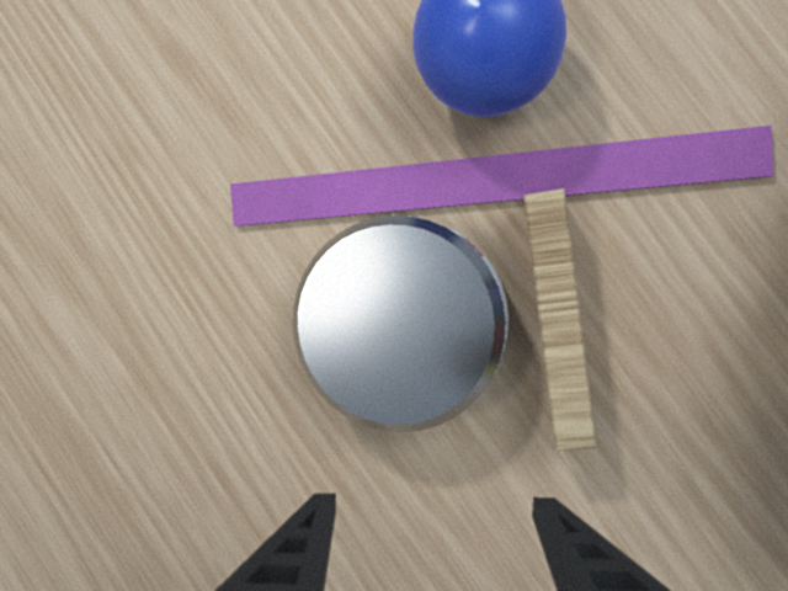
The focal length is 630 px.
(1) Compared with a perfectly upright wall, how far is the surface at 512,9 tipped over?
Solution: 68 degrees
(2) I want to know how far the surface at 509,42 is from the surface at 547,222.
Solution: 6.4 cm
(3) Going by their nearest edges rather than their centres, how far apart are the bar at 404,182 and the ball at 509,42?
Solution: 1.8 cm
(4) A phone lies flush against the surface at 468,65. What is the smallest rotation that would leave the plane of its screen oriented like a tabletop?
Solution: 37 degrees
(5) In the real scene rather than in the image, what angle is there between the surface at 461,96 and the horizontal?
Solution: 66 degrees
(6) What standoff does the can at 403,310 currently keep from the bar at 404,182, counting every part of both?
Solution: 0.4 cm
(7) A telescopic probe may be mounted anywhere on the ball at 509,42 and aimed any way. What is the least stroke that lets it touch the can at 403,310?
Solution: 4.2 cm
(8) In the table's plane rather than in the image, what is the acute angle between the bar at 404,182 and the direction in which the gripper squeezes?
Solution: 5 degrees
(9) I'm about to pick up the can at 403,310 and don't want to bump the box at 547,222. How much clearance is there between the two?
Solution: 1.2 cm
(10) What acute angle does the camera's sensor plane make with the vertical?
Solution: 77 degrees
